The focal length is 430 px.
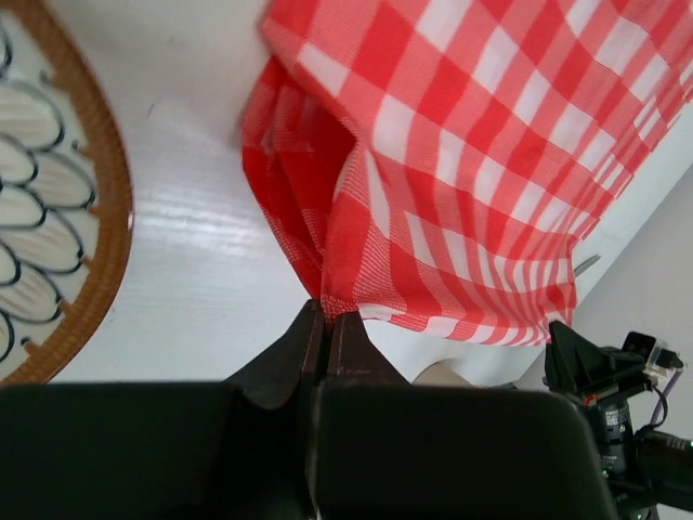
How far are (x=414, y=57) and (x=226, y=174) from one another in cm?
11.4

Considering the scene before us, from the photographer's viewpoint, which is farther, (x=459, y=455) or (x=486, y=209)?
(x=486, y=209)

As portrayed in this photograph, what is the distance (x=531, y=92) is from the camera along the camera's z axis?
0.294m

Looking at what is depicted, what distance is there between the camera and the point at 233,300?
254mm

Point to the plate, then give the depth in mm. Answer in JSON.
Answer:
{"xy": [65, 217], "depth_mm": 150}

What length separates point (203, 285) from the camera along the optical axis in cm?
23.4

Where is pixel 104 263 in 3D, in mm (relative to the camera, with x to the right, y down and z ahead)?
(-89, 0, 155)

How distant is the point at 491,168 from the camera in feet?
1.031

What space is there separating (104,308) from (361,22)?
162 millimetres

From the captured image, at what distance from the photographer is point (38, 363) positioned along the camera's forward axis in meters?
0.163

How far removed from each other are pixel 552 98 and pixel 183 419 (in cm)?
35.4

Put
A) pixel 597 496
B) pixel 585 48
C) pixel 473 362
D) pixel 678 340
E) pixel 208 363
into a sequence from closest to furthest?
pixel 597 496
pixel 208 363
pixel 585 48
pixel 473 362
pixel 678 340

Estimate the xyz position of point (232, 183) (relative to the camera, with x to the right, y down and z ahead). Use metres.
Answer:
(-0.056, -0.039, 0.208)

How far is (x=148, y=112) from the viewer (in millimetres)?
167

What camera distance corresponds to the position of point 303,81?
19.1 centimetres

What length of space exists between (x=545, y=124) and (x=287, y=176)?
0.783 ft

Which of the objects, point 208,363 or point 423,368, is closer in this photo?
point 208,363

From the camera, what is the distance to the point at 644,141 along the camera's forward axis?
47.2 centimetres
